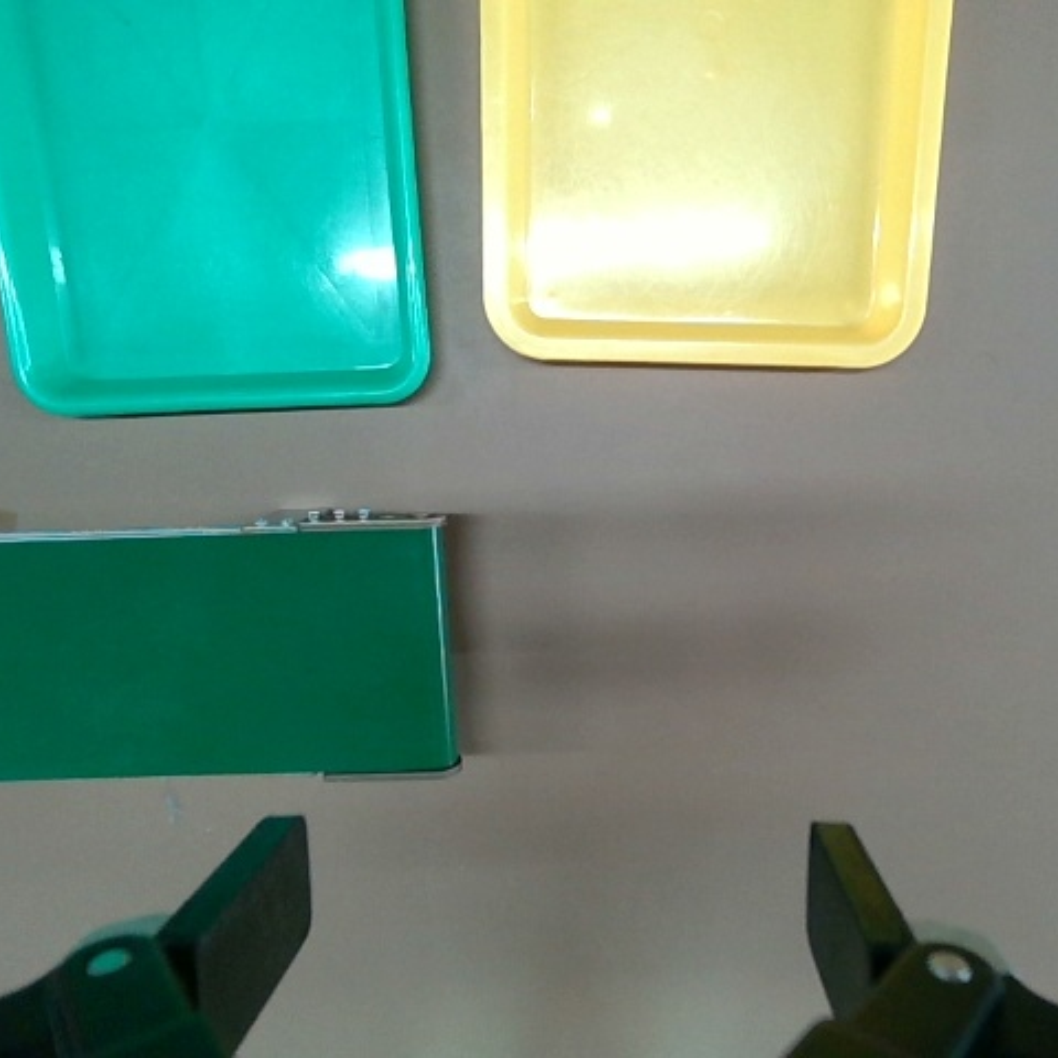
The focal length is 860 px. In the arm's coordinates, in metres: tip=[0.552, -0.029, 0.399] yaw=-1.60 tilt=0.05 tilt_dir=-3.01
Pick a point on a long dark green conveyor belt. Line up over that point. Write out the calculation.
Long dark green conveyor belt: pixel (179, 653)
Where the gripper would land: (595, 526)
Gap right in the image ≈ -0.244 m
Gap up in the image ≈ -0.062 m
Image right, in the arm's axes = (cos(yaw), sin(yaw)) = (cos(-1.60), sin(-1.60)) = (-0.029, -1.000)
Image up, in the arm's axes = (-sin(yaw), cos(yaw)) = (1.000, -0.029)
Move = gap right * image right + gap up * image up = -0.244 * (-0.029, -1.000) + (-0.062) * (1.000, -0.029) = (-0.055, 0.246) m
Goal = tip + move = (0.552, -0.029) + (-0.055, 0.246) = (0.497, 0.217) m
Distance to move = sqrt((-0.055)^2 + 0.246^2) = 0.252 m
Lined up to begin with (within 0.02 m)? 0.252 >= 0.02, so no
